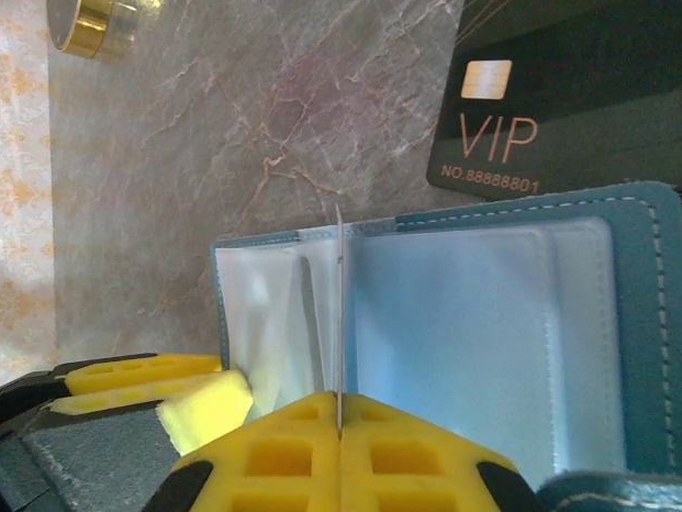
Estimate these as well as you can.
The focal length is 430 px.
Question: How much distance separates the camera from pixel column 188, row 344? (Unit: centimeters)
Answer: 23

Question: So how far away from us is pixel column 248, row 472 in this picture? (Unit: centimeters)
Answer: 7

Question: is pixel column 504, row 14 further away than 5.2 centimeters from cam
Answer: Yes.

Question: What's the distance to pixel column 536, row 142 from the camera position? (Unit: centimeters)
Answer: 9

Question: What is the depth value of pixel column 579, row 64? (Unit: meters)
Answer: 0.08

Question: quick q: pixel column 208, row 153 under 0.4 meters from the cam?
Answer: Yes.

